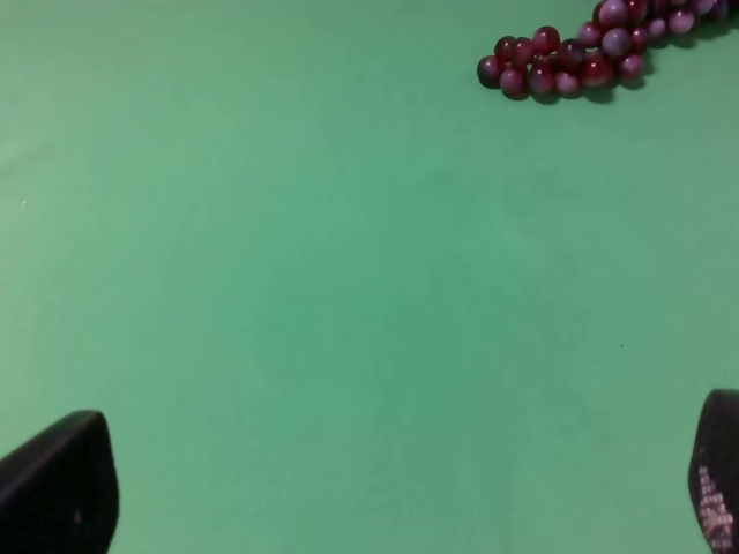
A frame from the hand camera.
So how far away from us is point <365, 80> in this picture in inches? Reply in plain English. Its depth is about 19.4 inches.
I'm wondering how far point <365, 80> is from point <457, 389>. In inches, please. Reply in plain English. Just about 9.4 inches.
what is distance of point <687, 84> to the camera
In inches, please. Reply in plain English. Maybe 19.7 inches.
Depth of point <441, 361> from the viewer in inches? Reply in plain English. Approximately 14.9 inches.
